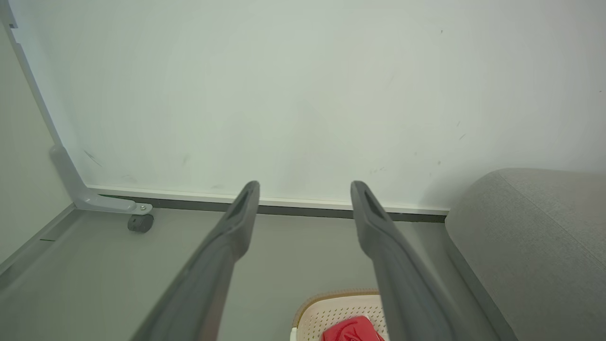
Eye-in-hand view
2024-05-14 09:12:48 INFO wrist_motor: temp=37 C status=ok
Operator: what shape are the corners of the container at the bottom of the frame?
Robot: The container's visible corners are rounded.
Operator: depth of pixel (246, 76)
Robot: 52.2 centimeters
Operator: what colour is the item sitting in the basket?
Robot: The item in the basket is red.
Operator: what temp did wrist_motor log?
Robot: 37 C
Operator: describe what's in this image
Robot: Two gripper fingers point towards a pale wall above a grey-green floor, with a basket holding something at the bottom, a grey rounded upholstered-looking object on the right and a metal leg with a dark wheel on the left.
Operator: Which of the two, the spot seen at (352, 330) or pixel (482, 201), is further from the camera?
Robot: pixel (482, 201)
Operator: Tell me the distance from the camera to pixel (93, 274).
Robot: 51.6 centimeters
